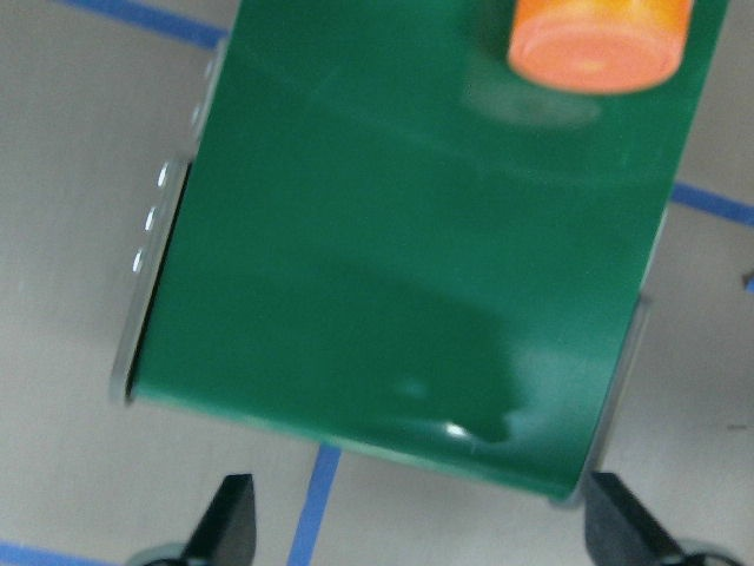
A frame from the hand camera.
### From this vantage point, how far off is the orange cylinder @ (577, 46)?
A: 490 millimetres
B: 279 millimetres
C: 158 millimetres
C

### left or right of the gripper, the orange cylinder @ (577, 46)?
A: left
B: right
B

### In the end effector frame, what up/down move lines me up with the orange cylinder @ (577, 46)?
A: 127 millimetres up
B: 127 millimetres down
A

